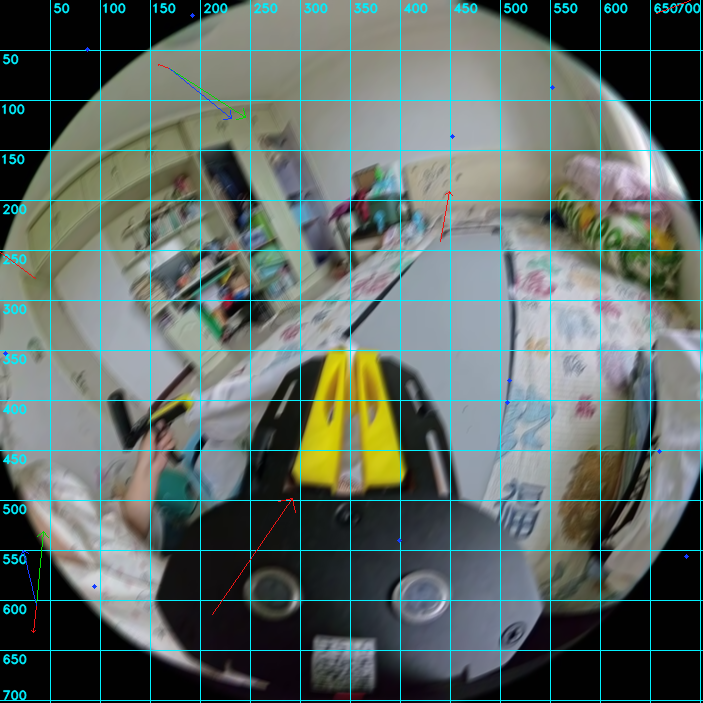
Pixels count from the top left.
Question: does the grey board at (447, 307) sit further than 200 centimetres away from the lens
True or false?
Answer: false

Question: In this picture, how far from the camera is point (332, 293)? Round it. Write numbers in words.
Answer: one hundred sixty-three centimetres

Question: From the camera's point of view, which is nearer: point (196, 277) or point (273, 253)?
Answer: point (196, 277)

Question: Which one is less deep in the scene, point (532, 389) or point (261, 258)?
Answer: point (532, 389)

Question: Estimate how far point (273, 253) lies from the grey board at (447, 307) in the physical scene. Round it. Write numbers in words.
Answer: three hundred seventy-five centimetres

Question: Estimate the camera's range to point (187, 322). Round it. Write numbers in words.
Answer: two hundred seventy-two centimetres

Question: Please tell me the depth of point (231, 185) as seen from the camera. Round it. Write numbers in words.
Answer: two hundred sixty-three centimetres

